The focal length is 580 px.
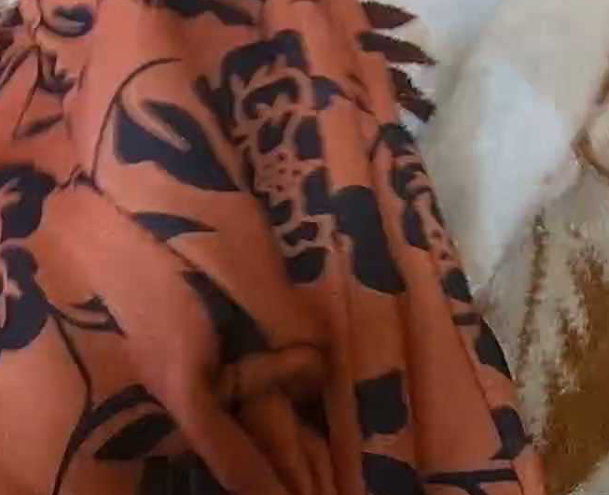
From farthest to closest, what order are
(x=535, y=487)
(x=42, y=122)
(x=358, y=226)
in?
1. (x=42, y=122)
2. (x=358, y=226)
3. (x=535, y=487)

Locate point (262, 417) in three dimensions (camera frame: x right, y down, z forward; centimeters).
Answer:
(-0.7, 3.1, 10.1)

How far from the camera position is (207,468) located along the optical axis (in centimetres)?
10.2

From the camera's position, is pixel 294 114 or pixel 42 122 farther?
pixel 42 122

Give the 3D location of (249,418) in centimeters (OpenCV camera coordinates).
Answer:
(-1.0, 3.1, 10.1)

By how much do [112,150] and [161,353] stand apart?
47 millimetres

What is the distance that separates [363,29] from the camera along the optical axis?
151 mm

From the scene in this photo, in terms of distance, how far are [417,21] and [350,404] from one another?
0.121 m

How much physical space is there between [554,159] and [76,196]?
0.358 ft

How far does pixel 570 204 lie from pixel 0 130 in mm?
170

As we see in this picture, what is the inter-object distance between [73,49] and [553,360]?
0.167m

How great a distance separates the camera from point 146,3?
0.138m

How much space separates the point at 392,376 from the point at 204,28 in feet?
0.324

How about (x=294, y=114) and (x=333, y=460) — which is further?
(x=294, y=114)

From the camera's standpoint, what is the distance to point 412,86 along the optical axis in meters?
0.159

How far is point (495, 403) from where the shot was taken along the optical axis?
0.323 ft

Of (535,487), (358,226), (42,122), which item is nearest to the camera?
(535,487)

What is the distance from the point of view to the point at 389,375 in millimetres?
101

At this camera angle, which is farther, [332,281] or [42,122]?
[42,122]

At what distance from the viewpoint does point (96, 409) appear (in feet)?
0.353

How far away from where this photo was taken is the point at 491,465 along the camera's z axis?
9.3 centimetres

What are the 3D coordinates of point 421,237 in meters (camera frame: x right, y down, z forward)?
(0.024, -0.002, 0.116)

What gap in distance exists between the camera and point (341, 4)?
0.152 metres
